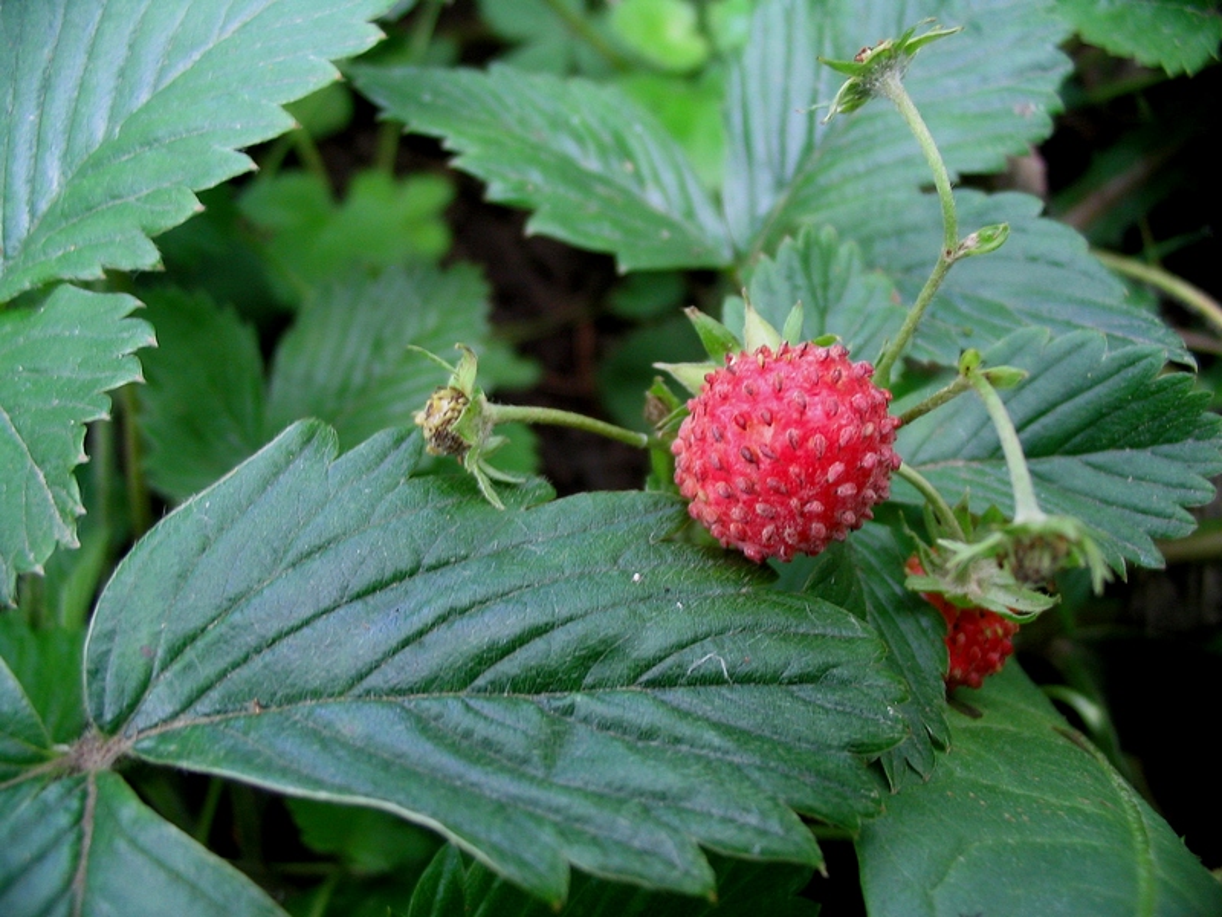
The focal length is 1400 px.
| lens-to-spot at (643, 564) distance | 90 mm |
| lens-to-serrated green leaf at pixel (491, 668) distance | 86 mm |
| the small red strawberry at pixel (785, 450) depth (from camera) | 83 mm |
| the small red strawberry at pixel (785, 450) distance from the serrated green leaf at pixel (491, 668) | 23 mm |
| the plant stem at pixel (950, 223) depth from viewpoint | 84 mm |
| the spot at (764, 468) distance to camera | 84 mm |
| depth to the spot at (504, 531) | 90 mm |
